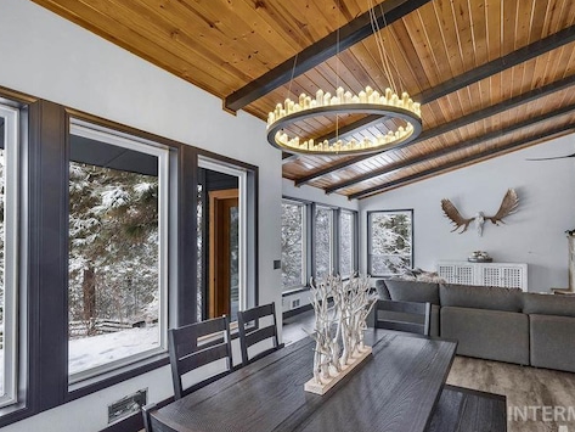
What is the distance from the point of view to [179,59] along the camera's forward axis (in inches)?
110

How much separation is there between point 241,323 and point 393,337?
1.02 meters

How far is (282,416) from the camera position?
1.27 metres

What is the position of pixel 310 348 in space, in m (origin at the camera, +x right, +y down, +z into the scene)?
(0.14, 0.81, 2.07)

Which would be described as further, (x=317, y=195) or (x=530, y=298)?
(x=317, y=195)

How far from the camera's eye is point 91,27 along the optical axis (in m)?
2.35

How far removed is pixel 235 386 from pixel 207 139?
2.35 metres

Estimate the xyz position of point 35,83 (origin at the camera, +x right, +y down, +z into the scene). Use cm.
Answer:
(-146, -76, 209)

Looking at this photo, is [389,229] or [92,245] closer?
[92,245]

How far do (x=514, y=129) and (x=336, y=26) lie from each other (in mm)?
4748

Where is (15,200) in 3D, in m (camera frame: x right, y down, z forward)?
(-1.56, -0.09, 2.03)

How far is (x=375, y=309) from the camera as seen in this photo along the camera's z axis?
106 inches

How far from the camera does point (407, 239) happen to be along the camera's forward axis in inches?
347

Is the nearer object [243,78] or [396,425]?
[396,425]

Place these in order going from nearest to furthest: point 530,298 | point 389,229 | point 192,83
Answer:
point 192,83, point 530,298, point 389,229

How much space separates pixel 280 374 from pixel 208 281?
2674 millimetres

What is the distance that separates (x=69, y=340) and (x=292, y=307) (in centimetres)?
461

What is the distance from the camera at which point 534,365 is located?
3.63 meters

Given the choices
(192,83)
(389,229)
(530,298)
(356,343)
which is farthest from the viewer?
(389,229)

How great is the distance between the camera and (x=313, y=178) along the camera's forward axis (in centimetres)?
637

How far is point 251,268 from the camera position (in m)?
3.79

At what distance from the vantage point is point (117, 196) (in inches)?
108

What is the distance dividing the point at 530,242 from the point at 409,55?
618 cm
